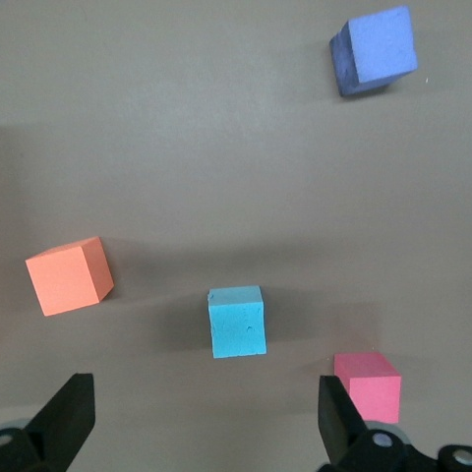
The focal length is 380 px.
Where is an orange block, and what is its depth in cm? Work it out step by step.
Pixel: (69, 275)
Edge pixels: (35, 288), (108, 266)
Span in the image = sqrt((108 - 35)^2 + (288 - 266)^2) = 76 px
Actual span ≈ 7.9 cm
Depth = focal length * actual span / span in the image = 380 * 7.9 / 76 = 39.5 cm
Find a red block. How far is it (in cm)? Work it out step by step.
Pixel: (367, 384)
Edge pixels: (367, 352), (367, 420)
Span in the image = 420 - 352 = 68 px
Actual span ≈ 7.8 cm
Depth = focal length * actual span / span in the image = 380 * 7.8 / 68 = 43.6 cm
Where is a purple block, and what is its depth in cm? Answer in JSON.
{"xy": [376, 49], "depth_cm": 35.8}
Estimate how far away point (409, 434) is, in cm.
50.6
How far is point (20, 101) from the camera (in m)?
0.41
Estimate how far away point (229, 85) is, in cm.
41.6
